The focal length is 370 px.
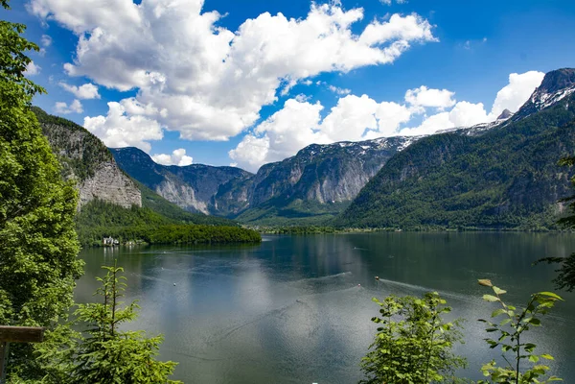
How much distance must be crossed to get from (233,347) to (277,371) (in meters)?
7.64

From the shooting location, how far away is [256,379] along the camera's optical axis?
3328 cm

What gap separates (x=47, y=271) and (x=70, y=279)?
8.15 feet

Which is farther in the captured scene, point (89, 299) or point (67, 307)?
point (89, 299)

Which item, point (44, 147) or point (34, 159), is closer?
point (34, 159)

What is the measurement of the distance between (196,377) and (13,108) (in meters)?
28.2

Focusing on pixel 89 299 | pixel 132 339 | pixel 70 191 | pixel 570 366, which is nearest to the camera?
pixel 132 339

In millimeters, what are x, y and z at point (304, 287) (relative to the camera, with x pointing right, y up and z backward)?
(3274, -18616, -72438)

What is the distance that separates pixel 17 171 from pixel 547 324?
57212mm

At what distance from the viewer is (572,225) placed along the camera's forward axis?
14.6m

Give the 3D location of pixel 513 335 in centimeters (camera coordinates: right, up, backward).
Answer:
(333, -211, -548)

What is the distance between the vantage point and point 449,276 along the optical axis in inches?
3098

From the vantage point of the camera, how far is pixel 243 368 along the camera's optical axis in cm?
3547

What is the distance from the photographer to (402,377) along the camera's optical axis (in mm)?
9023

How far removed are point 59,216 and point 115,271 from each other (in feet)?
31.5

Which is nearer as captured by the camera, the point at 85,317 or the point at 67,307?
the point at 85,317

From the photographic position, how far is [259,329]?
47031 mm

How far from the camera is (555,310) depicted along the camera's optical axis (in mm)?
53281

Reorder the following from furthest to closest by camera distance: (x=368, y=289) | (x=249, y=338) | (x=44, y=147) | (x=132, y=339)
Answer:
(x=368, y=289) > (x=249, y=338) > (x=44, y=147) > (x=132, y=339)

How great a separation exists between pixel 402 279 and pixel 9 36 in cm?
7685

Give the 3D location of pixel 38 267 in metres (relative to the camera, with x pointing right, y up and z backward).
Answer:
(-11.03, -3.34, -16.45)

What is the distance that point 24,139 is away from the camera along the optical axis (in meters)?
15.8

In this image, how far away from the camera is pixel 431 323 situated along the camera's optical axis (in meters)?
9.50
